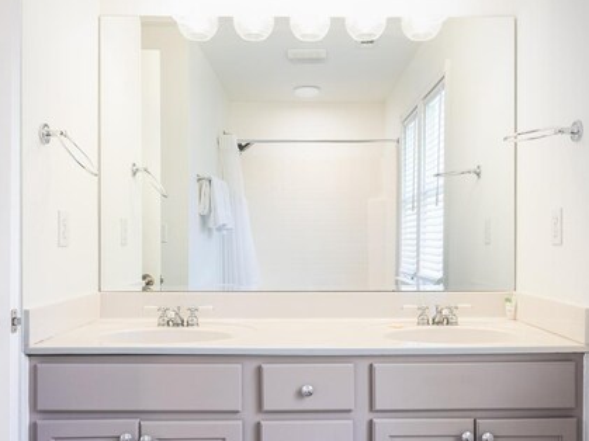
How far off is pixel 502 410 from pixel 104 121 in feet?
5.68

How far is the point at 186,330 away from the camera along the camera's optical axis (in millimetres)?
1827

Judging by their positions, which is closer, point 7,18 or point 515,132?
point 7,18

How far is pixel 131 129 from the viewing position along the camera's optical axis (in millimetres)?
2047

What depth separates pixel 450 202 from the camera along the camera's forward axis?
6.46 feet

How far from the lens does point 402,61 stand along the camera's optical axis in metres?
2.01

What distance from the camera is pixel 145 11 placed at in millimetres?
2070

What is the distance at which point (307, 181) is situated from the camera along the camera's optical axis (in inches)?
79.3

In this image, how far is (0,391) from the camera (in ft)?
4.49

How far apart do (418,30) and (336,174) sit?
639 mm

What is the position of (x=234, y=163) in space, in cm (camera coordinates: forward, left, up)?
(202, 23, 22)

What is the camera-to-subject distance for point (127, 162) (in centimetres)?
204

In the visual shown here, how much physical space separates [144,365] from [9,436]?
0.38 metres

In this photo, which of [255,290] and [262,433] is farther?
[255,290]

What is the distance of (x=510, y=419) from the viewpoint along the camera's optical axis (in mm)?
1418

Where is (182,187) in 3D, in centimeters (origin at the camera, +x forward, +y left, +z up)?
(202, 43, 13)

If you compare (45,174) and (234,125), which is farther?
(234,125)

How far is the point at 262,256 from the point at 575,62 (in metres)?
1.23

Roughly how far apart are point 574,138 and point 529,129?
368 millimetres

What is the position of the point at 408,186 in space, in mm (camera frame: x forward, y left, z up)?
(1979, -440, 131)

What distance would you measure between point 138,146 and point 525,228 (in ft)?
4.93
